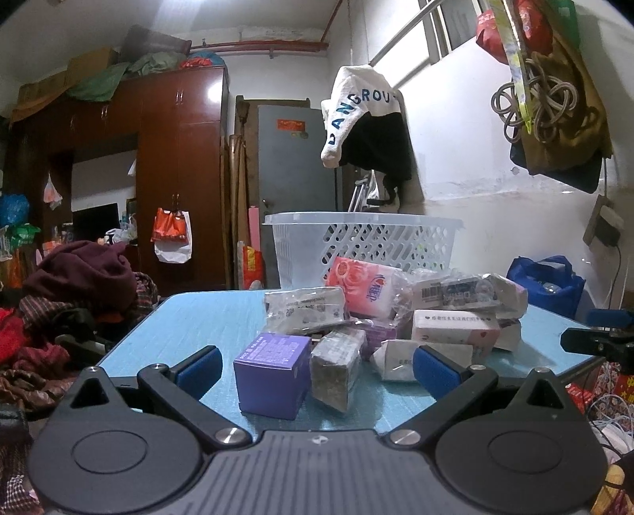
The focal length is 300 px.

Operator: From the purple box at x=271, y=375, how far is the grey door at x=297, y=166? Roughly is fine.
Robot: 2.82 metres
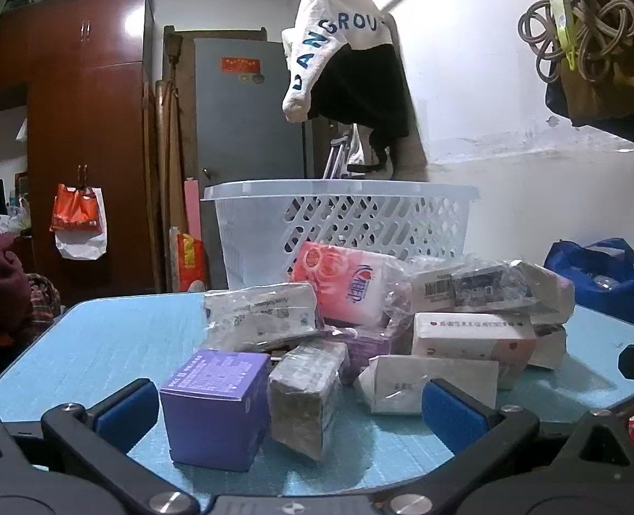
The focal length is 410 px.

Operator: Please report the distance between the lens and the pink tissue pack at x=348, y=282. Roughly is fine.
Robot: 0.29 metres
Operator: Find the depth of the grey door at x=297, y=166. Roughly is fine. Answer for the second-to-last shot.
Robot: 2.72 metres
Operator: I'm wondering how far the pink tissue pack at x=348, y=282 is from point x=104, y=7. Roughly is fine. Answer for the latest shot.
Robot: 2.76 metres
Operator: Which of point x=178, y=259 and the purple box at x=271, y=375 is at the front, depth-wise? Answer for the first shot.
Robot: the purple box at x=271, y=375
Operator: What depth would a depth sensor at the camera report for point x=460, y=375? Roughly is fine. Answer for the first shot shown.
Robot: 0.10 metres
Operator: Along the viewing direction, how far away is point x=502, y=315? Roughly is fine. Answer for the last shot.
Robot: 0.23 metres
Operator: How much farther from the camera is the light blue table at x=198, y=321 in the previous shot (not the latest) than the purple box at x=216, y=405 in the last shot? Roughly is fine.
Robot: 0.20 metres
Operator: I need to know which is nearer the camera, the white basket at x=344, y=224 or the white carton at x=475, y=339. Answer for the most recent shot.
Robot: the white carton
